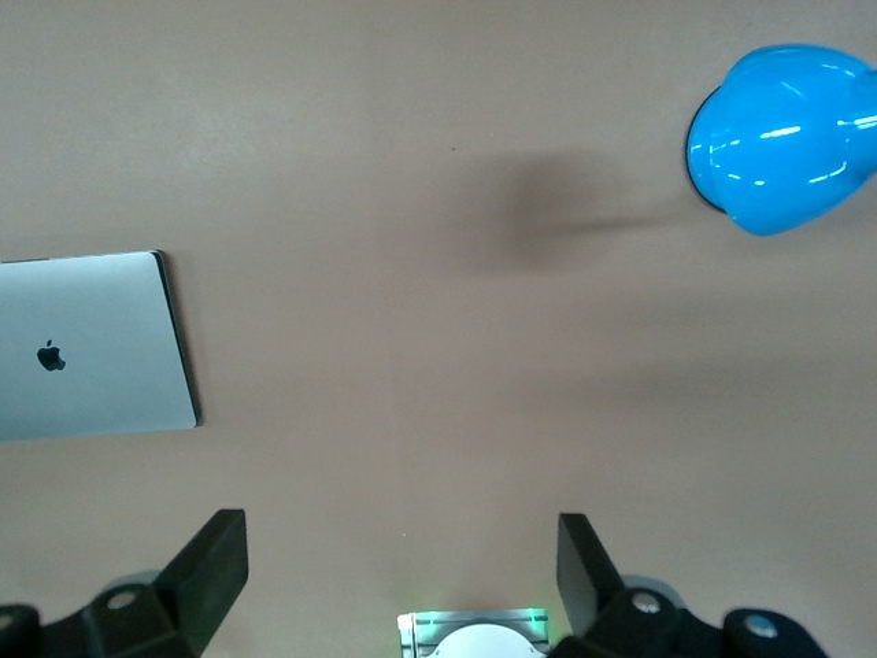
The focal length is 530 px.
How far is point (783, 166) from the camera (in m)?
0.311
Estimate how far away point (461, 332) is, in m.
0.601
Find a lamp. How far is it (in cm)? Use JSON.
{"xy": [788, 136], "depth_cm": 30.4}
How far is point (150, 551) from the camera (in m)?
0.680
